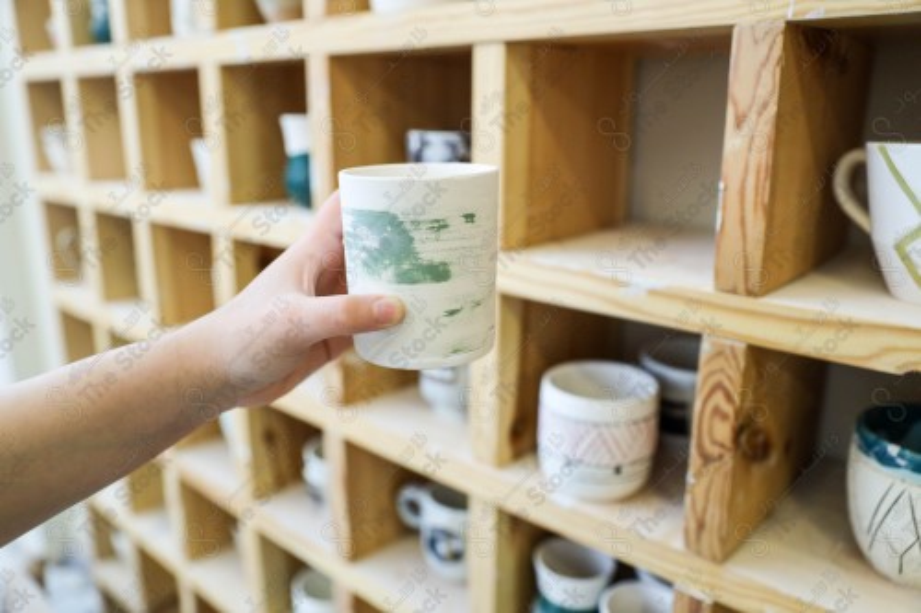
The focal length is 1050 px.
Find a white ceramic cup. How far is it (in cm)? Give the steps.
Location: (424, 258)
Endpoints: (411, 164), (439, 367)
Size in pixels = sqrt((439 - 411)^2 + (367 - 164)^2) = 205 px
Actual size ≈ 10.0 cm
Distance from the camera = focal length * actual size / size in pixels = 1050 * 10.0 / 205 = 51.2 cm
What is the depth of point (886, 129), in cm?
63.2
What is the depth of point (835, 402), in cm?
68.2
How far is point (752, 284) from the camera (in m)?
0.531
